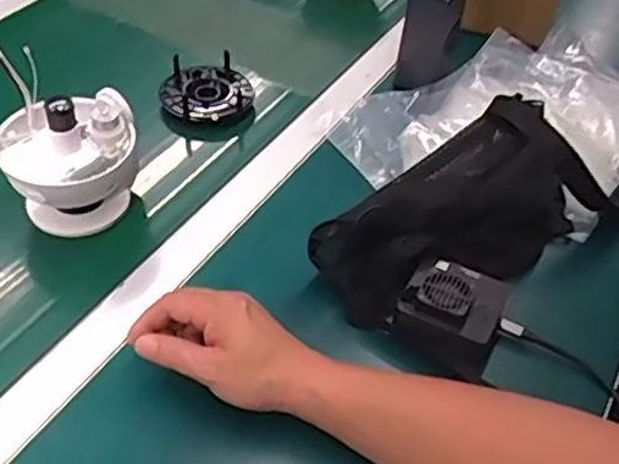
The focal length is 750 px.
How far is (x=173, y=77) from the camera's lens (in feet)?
2.581

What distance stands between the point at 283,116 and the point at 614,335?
456 mm

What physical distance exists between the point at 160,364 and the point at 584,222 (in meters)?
0.418

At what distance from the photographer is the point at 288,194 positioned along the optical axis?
0.700 m

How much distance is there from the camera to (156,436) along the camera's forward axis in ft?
1.670

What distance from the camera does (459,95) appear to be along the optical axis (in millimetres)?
758

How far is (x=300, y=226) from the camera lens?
689 millimetres

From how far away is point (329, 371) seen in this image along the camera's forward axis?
51.1 centimetres

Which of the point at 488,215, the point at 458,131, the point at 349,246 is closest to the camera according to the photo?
the point at 349,246

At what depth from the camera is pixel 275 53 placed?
0.960 m

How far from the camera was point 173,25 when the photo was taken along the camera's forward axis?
3.308 ft

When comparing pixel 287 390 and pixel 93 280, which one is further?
pixel 93 280

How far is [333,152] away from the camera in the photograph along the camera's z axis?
74.6cm

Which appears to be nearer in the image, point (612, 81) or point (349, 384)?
point (349, 384)

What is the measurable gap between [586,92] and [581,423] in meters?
0.454

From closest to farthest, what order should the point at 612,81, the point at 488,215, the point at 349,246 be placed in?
1. the point at 349,246
2. the point at 488,215
3. the point at 612,81

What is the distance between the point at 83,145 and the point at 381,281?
0.908 ft

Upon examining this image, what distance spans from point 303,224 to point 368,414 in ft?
0.780

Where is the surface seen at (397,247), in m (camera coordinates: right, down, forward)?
(0.072, 0.013, 0.615)

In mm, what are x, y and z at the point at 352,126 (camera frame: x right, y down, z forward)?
(43, -106, 748)

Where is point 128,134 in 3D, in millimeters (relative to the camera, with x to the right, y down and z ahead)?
(-156, -84, 640)

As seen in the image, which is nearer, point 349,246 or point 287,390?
point 287,390

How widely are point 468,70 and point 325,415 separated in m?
0.439
